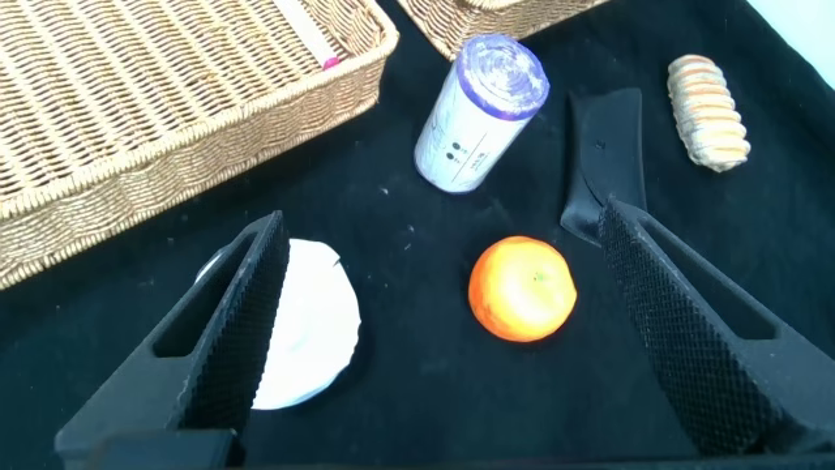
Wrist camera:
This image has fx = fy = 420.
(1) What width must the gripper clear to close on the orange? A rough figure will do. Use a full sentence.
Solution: The orange measures 7 centimetres across.
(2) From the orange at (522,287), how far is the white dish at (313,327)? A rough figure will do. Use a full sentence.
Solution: The estimated distance from the white dish to the orange is 14 centimetres.
